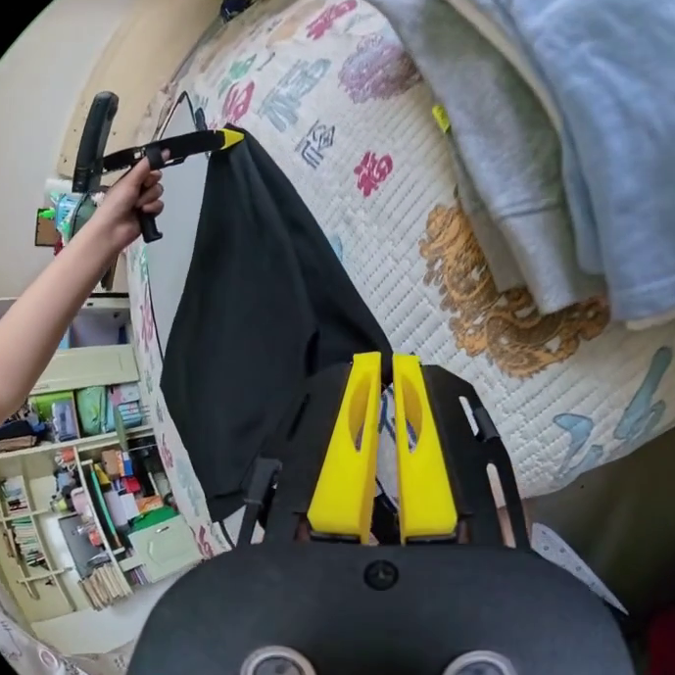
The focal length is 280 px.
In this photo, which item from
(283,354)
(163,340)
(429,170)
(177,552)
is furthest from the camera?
(177,552)

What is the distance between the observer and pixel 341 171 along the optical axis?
0.50 m

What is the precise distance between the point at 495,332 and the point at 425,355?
105 millimetres

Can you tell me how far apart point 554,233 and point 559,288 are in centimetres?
6.1

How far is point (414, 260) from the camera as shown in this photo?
411 mm

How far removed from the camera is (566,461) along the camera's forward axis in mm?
277

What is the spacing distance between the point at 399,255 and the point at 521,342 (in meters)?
0.23

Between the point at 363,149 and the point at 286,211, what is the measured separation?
208 mm

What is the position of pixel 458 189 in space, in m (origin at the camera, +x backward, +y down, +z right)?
(-0.360, -0.228, 0.171)

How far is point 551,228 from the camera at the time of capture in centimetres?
22.9

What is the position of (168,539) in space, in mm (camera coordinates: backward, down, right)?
(-2485, 2318, -2201)

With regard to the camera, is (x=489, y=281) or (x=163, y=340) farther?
(x=163, y=340)

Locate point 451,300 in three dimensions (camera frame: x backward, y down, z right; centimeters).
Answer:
(-37.8, -5.7, 16.4)

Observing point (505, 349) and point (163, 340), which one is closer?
point (505, 349)

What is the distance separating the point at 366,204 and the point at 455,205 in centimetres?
16.2

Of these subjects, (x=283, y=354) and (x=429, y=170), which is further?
(x=283, y=354)

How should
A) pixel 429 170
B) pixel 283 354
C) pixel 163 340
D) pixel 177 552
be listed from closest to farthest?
pixel 429 170 < pixel 283 354 < pixel 163 340 < pixel 177 552

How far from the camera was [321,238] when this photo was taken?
525 mm

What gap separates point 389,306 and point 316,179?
0.33 metres

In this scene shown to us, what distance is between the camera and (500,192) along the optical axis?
0.834ft

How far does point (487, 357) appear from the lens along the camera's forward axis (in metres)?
0.35

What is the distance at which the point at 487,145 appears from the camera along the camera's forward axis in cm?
25.9

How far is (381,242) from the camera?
1.474ft
